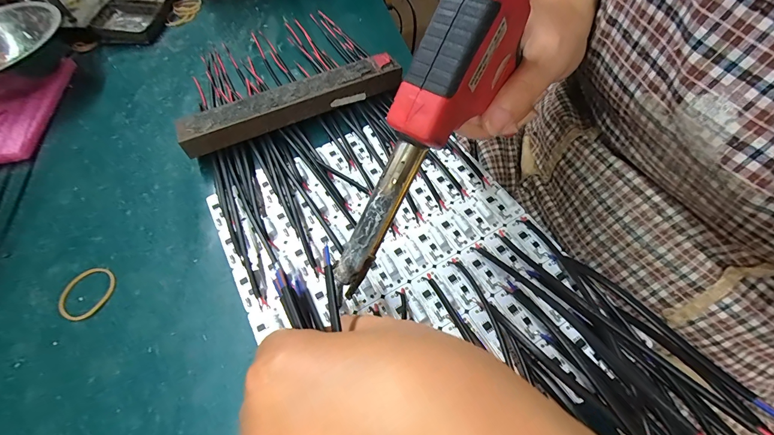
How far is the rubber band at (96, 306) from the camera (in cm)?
22.4
